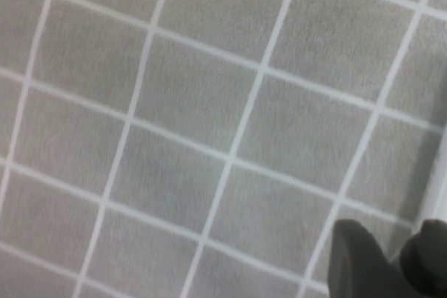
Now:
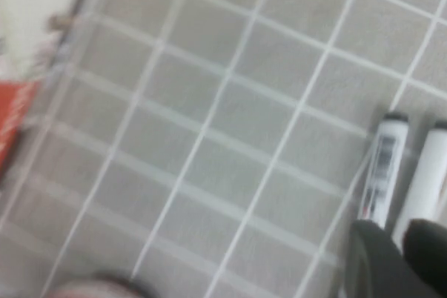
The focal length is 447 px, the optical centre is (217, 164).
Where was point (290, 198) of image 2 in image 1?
[260, 211]
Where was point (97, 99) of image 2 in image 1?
out of view
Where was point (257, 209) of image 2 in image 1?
[216, 231]
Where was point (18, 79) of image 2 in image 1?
out of view
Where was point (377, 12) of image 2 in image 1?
out of view
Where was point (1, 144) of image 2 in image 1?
out of view
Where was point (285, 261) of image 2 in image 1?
[262, 294]
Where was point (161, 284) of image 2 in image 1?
out of view
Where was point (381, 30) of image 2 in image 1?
out of view
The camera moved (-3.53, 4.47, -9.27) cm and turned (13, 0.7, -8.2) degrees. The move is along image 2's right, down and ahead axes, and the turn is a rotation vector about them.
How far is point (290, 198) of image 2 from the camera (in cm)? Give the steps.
Match in image 1: (260, 211)
Lens distortion: small
Corrected for the turn = (260, 211) rotated by (-13, -0.7, 8.2) degrees = (242, 323)
Parallax in y = 323 − 198 = 125 px
Pixels from centre = 323 − 164 = 159 px
Depth = (focal length × move down − pixels from centre × move ahead) / parallax = (447 × 4.47 − 159 × (-9.27)) / 125 = (1998.09 − (-1473.93)) / 125 = 3472.02 / 125 = 27.8 cm
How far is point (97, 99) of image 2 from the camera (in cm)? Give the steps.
Match in image 1: out of view, so can't triangulate
Depth ≈ 29.7 cm
